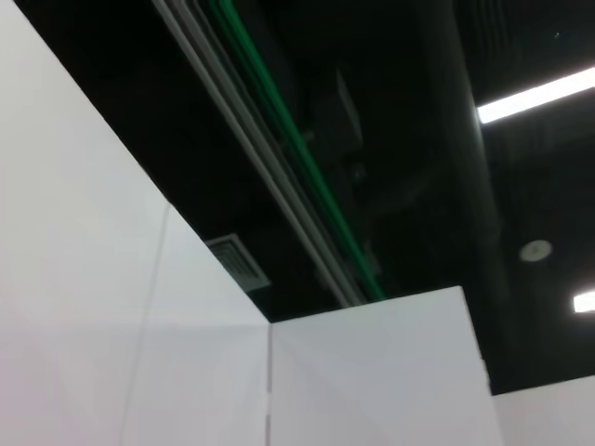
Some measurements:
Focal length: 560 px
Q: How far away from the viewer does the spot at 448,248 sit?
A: 374.2 centimeters, roughly.
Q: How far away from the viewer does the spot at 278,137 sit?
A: 278.6 centimeters, roughly.
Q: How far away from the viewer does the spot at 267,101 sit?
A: 261.1 centimeters, roughly.
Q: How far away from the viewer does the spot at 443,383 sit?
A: 100.4 centimeters, roughly.
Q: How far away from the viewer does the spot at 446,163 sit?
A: 313.7 centimeters, roughly.
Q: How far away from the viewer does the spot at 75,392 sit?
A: 60.6 centimeters, roughly.
